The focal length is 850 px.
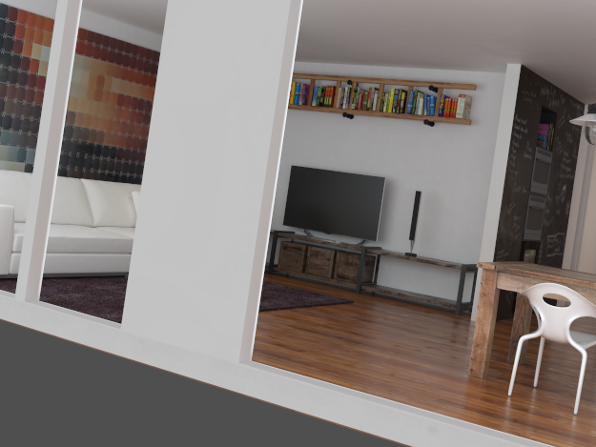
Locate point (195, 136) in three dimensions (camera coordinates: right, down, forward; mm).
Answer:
(-525, -447, 4356)

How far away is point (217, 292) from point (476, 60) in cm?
483

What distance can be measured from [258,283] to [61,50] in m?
1.91

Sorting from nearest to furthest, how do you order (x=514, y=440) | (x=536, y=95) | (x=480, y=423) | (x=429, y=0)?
(x=514, y=440)
(x=480, y=423)
(x=429, y=0)
(x=536, y=95)

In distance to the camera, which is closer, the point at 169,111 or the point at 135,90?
the point at 169,111

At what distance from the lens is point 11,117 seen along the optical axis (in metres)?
8.04

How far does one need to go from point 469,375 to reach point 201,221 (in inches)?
87.9

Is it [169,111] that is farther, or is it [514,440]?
[169,111]

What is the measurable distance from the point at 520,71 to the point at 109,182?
412cm

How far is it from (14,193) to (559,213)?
598 cm

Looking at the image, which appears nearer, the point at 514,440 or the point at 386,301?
the point at 514,440

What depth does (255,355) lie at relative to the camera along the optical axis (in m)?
5.18

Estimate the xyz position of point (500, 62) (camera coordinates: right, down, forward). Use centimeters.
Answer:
(195, -155, 804)

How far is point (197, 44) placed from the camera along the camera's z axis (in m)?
4.37

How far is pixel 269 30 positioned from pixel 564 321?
239 centimetres

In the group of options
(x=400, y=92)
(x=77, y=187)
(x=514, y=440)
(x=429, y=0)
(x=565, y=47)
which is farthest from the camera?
(x=400, y=92)

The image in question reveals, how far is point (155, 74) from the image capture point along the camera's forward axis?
9.55m

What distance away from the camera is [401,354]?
19.4 ft

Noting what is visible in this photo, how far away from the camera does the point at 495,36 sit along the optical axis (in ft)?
22.6

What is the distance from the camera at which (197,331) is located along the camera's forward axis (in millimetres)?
4296

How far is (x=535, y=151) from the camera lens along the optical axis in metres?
8.67

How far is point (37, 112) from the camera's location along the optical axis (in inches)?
326

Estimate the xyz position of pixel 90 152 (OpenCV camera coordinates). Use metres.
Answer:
(-2.18, -0.74, 8.91)
